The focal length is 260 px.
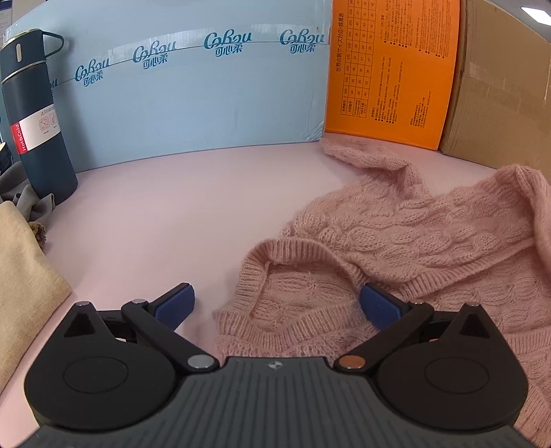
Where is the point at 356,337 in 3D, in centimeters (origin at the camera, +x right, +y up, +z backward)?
(4.0, -5.6, -11.5)

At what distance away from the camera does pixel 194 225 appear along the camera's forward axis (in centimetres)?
20.5

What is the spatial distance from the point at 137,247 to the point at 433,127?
421 mm

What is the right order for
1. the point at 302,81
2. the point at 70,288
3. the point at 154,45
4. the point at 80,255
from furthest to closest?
the point at 302,81 > the point at 154,45 > the point at 80,255 > the point at 70,288

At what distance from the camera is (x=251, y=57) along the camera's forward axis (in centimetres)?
25.4

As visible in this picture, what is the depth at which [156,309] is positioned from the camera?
99 mm

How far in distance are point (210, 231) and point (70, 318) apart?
0.14m

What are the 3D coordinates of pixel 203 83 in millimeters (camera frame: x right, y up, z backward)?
(-85, 168, -264)

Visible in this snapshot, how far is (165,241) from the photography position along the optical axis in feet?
0.62

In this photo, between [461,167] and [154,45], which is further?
[461,167]

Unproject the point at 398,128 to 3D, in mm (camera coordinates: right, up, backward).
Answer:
(189, 150, -347)

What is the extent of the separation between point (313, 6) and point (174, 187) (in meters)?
0.27

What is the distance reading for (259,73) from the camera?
268 millimetres

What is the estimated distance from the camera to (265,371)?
0.06m

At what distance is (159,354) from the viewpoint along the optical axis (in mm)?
60

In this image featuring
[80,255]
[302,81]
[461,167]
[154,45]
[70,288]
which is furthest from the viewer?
[461,167]

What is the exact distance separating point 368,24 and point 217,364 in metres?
0.40

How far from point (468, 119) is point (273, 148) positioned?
12.17 inches

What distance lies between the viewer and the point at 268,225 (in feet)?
0.67

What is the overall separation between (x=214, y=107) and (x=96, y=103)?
0.16 meters

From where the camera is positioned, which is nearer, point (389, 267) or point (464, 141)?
point (389, 267)

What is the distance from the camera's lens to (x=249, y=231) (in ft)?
0.66
